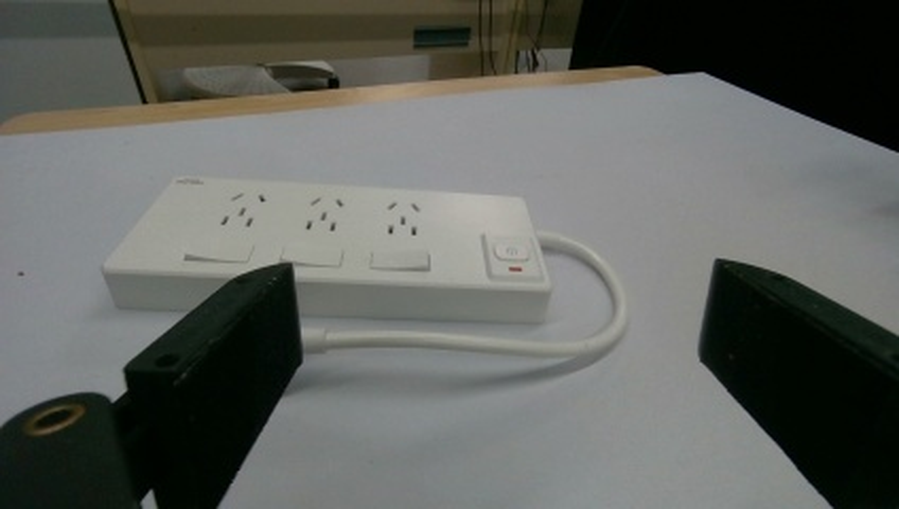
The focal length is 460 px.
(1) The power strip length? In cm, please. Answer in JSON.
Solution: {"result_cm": 21.1}
